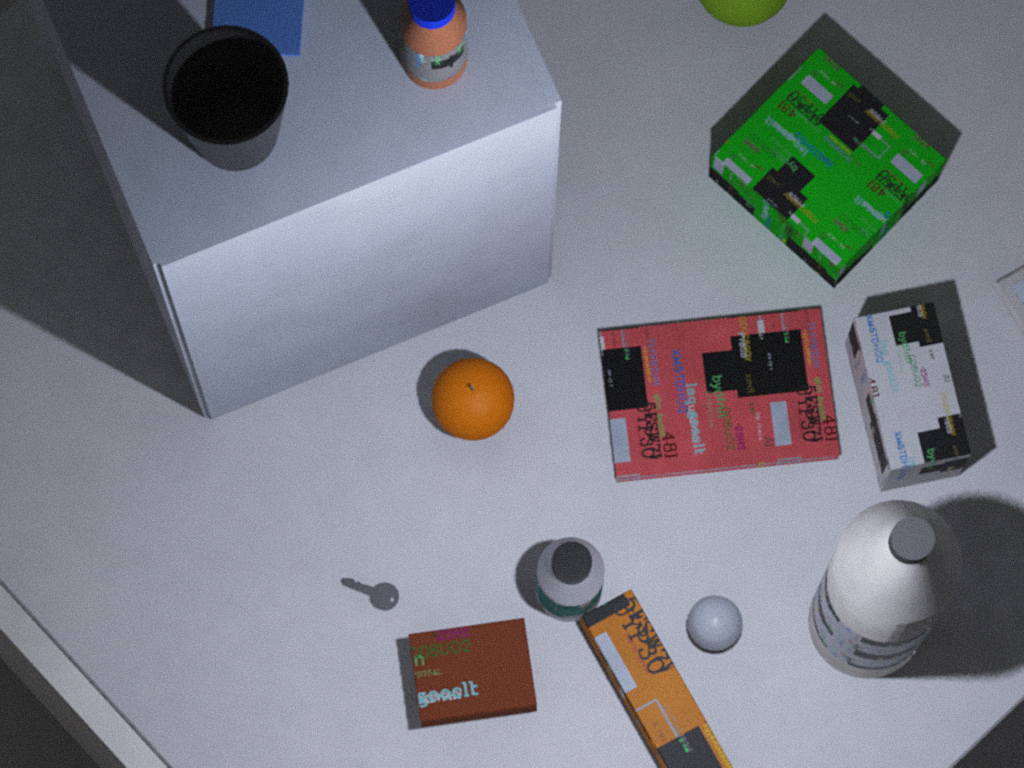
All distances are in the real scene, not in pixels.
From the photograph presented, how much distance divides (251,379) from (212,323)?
0.606ft

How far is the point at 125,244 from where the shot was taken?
274.8 cm

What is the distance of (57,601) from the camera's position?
2.677m

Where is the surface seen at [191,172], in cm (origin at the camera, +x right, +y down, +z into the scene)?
(-21.2, -14.0, 231.9)

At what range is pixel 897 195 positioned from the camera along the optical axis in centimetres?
270.2

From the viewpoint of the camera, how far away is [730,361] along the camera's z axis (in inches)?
106.84

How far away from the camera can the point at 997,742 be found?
3.288 meters

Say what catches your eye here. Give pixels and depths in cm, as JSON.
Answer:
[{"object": "bottle", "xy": [884, 588], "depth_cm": 241.7}, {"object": "box", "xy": [826, 167], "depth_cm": 270.8}]

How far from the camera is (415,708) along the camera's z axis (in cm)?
265.8

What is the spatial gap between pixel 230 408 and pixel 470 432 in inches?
7.48

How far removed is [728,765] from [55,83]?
2.490 ft

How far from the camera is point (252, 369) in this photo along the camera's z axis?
2626 millimetres

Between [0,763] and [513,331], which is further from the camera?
[0,763]

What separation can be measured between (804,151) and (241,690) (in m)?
0.599

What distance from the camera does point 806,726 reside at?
2656 mm

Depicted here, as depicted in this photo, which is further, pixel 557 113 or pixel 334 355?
pixel 334 355

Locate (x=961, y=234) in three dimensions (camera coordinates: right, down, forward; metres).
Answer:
(0.353, -0.117, 2.753)

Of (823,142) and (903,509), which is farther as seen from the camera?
(823,142)
